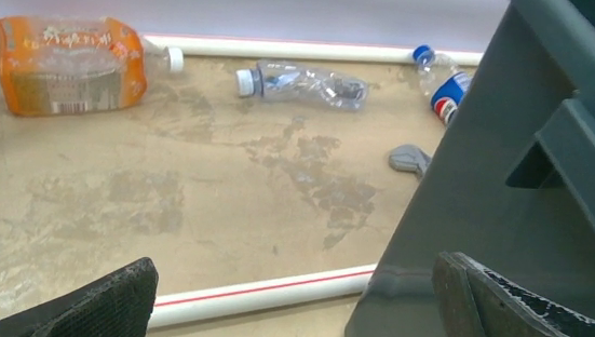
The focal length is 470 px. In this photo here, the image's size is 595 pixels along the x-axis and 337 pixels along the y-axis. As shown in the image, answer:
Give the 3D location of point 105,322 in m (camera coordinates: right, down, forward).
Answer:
(-0.045, 0.036, 0.110)

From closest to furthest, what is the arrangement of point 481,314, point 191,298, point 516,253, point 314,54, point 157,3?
point 481,314
point 516,253
point 191,298
point 157,3
point 314,54

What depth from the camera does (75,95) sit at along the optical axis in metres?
0.504

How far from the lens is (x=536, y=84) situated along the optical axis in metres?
0.181

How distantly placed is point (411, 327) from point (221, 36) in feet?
1.656

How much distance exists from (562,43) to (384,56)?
23.64 inches

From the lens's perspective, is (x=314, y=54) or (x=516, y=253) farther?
(x=314, y=54)

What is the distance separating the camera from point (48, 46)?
1.657 feet

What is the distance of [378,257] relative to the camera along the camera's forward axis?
0.495 metres

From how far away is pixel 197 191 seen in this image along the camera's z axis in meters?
0.503

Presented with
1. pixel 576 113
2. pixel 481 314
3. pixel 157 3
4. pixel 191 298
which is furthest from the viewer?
pixel 157 3

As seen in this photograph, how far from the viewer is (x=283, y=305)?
1.392 ft

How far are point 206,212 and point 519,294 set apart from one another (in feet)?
1.346

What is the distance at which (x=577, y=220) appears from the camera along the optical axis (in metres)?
0.161

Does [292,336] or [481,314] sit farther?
[292,336]

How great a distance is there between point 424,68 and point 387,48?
0.245 ft

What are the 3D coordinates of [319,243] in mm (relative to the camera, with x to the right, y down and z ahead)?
(23, 80, 492)

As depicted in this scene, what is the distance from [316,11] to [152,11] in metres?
0.224

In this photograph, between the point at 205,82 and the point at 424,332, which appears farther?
the point at 205,82

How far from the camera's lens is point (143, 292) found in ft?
0.440

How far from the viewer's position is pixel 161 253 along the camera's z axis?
445 mm

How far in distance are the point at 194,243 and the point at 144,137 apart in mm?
150

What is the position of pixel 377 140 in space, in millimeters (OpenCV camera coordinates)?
(109, -37, 626)
